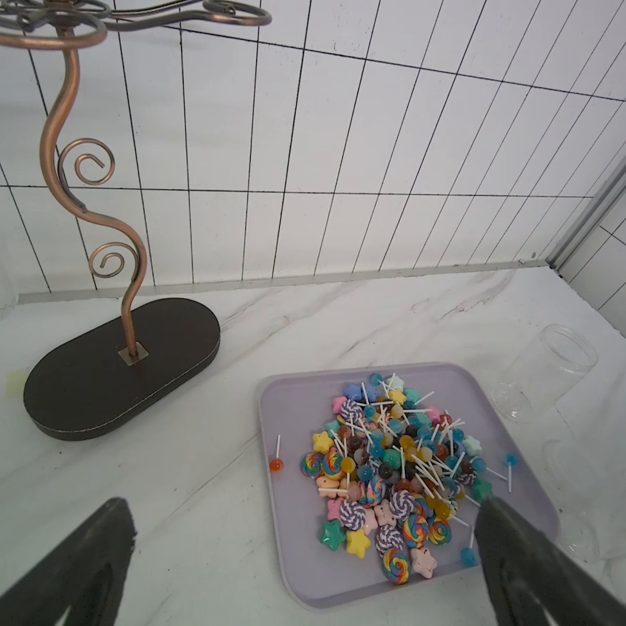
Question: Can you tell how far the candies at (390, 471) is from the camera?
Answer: 35.1 centimeters

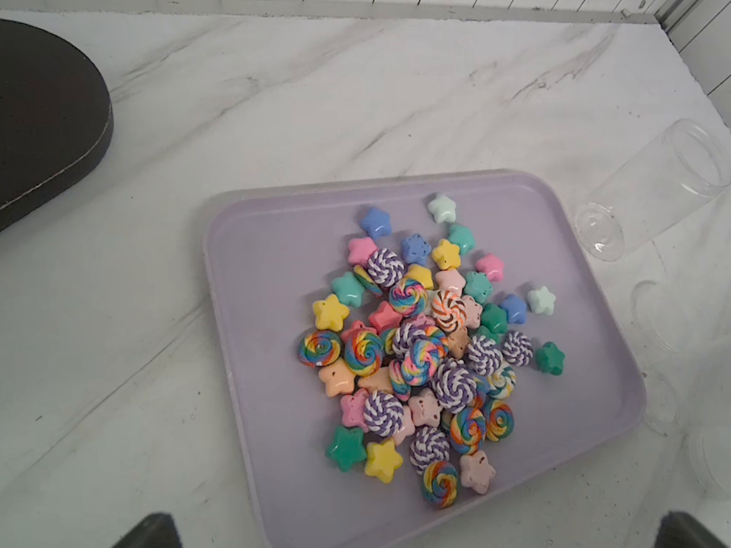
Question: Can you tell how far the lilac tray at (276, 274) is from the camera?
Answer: 31.5 centimeters

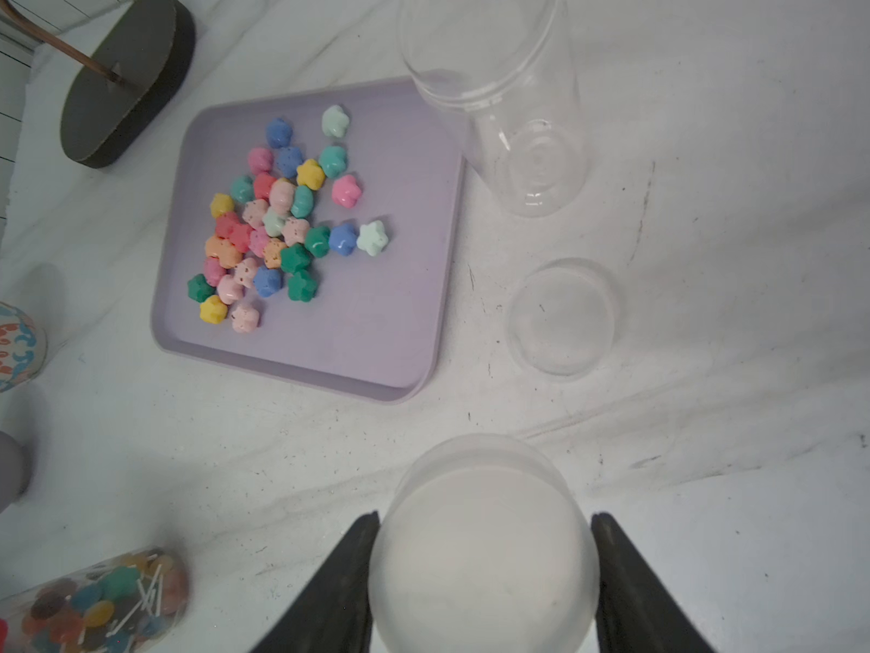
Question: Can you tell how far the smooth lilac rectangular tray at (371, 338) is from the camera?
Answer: 27.2 centimeters

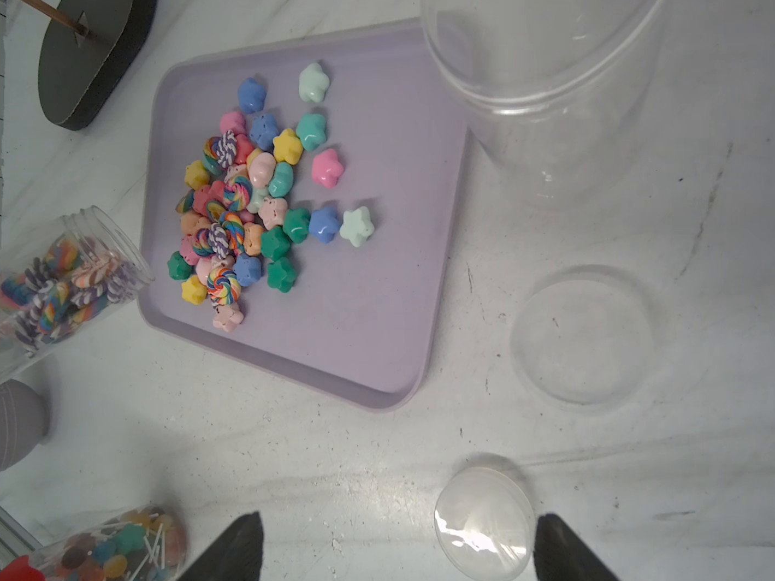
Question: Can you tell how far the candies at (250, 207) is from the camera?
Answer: 27.8 centimeters

